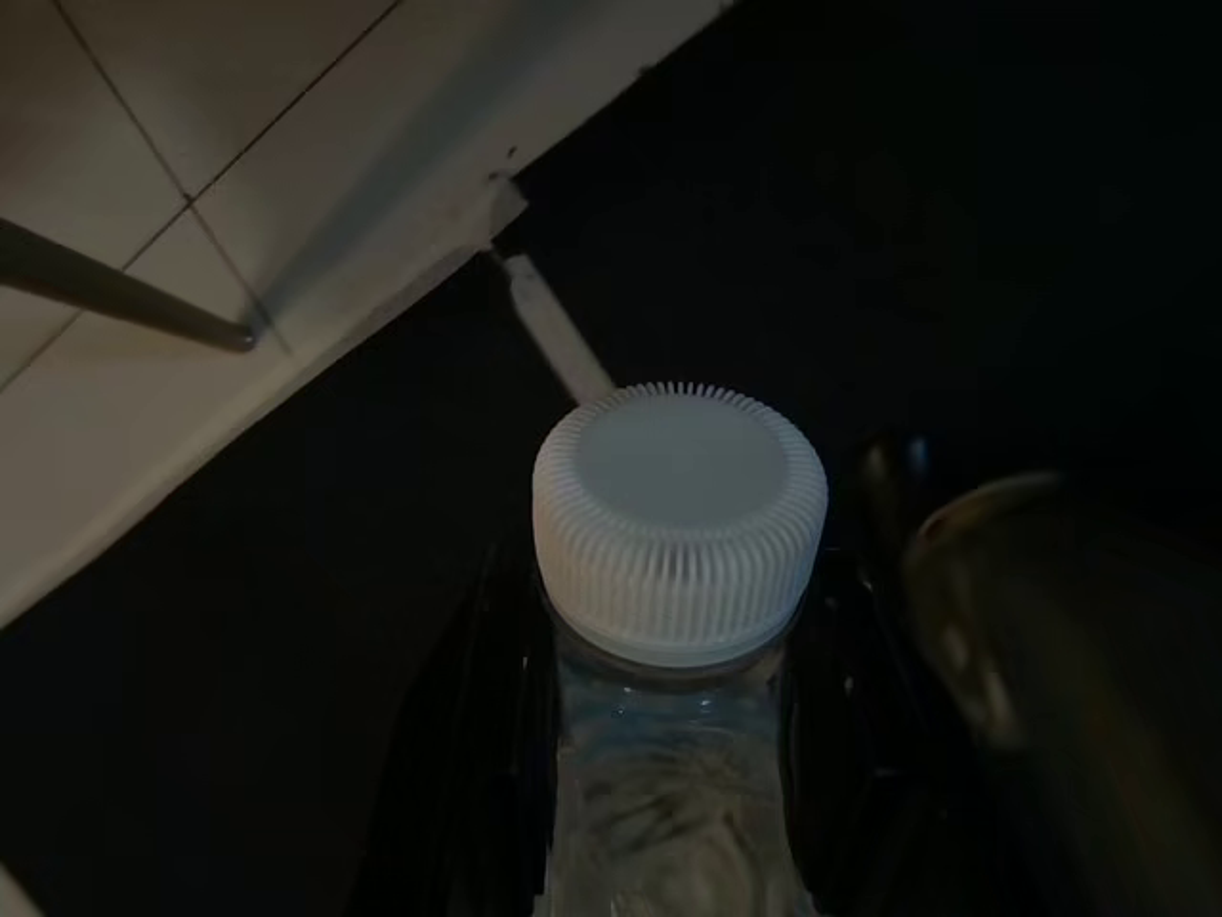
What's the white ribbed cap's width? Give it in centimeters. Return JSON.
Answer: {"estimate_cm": 2.8}
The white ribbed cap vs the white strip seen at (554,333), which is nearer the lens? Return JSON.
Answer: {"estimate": "white ribbed cap"}
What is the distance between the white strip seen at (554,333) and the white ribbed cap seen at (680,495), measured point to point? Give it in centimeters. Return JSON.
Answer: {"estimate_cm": 52.9}
